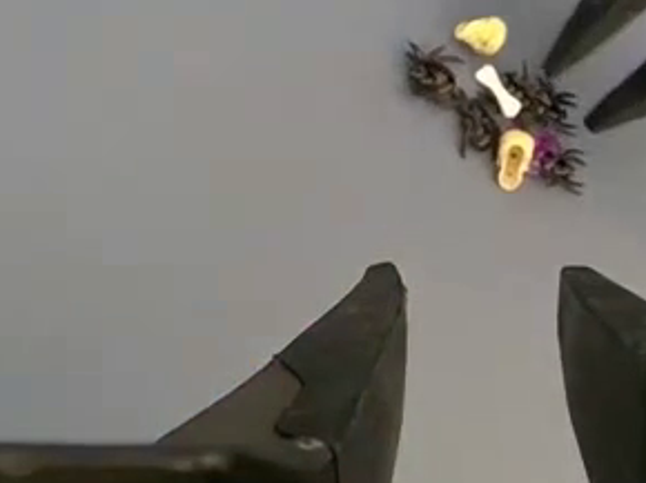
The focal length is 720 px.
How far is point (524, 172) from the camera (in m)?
0.313
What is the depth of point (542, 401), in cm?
29.4
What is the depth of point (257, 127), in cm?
23.8
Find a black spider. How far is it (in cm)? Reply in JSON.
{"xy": [428, 63], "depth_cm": 28.9}
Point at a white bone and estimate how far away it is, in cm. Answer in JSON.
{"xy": [488, 79], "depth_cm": 30.7}
